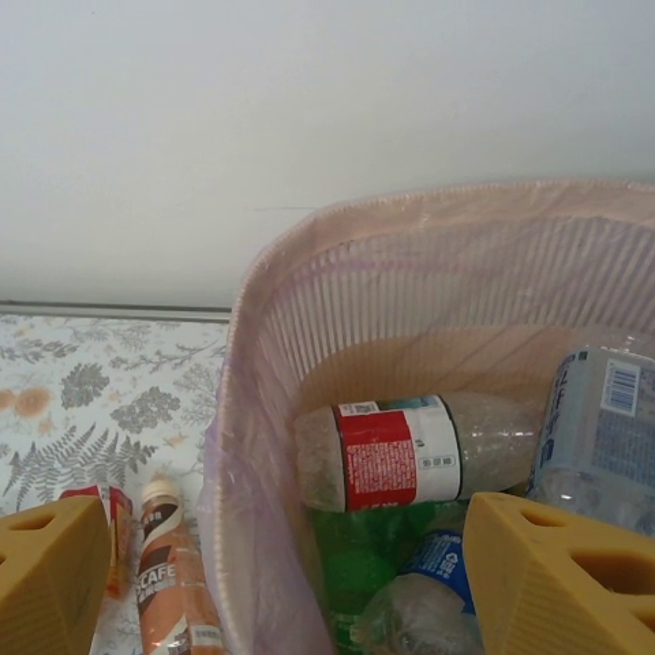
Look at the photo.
L/R offset to the barcode bottle located at <607, 456> from the tips? [mm] Answer in a sentence.
Answer: For the fingers to line up with the barcode bottle located at <607, 456>, the hand should shift 148 mm right.
gripper-frame offset to the blue label located at <438, 558>? [mm] Answer in a sentence.
Answer: To touch the blue label located at <438, 558>, the robot must shift its gripper 94 mm right, 200 mm down and 161 mm forward.
How far are you from the bin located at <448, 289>? Measure from the fingertips. [mm] Answer in a sentence.
Answer: Measured from the fingertips, the bin is 255 mm away.
How far forward must the end effector still travel before its fingertips draw level with the barcode bottle located at <607, 456>? [mm] Answer in a sentence.
Answer: Measured along the approach axis, the fingertips are short of the barcode bottle located at <607, 456> by 124 mm.
